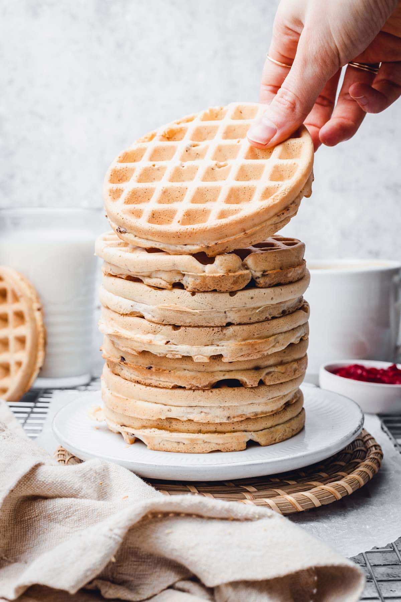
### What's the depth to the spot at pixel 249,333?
0.535 m.

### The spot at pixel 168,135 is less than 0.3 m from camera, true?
No.

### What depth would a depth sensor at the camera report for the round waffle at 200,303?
0.527 m.

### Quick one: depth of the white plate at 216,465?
0.515 m.

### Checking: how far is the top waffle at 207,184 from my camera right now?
0.556 m.

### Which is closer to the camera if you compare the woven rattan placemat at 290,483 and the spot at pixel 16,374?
The woven rattan placemat at 290,483.

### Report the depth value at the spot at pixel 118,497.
0.497 m.

